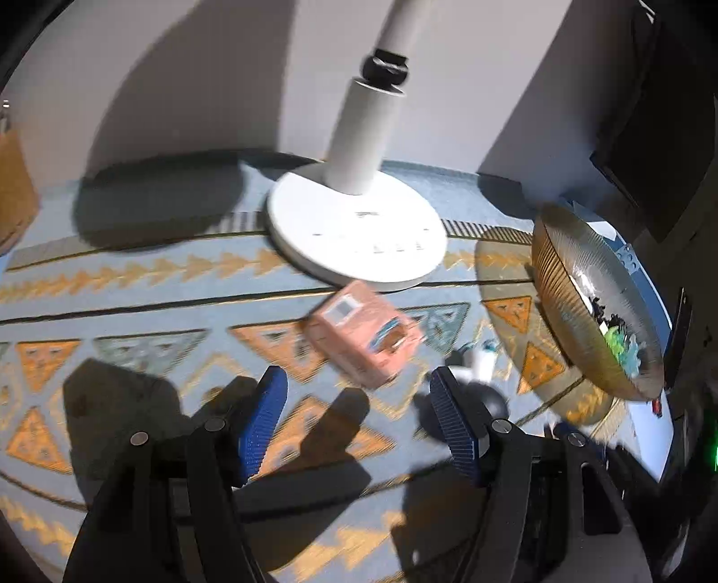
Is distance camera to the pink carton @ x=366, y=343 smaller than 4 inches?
No.

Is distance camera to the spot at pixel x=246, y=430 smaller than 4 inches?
Yes.

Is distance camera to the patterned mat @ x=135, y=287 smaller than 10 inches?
Yes.

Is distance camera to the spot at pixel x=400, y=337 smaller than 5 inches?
No.

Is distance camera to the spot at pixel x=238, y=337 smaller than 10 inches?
Yes.

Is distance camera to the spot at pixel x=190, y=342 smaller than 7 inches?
Yes.

